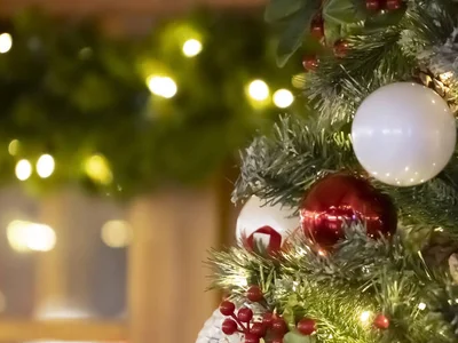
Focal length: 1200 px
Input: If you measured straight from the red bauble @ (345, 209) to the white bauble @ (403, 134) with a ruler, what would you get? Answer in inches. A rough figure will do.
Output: about 4 in
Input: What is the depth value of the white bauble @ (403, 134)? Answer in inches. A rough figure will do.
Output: about 38 in
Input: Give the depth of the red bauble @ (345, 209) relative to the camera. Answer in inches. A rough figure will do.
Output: about 40 in
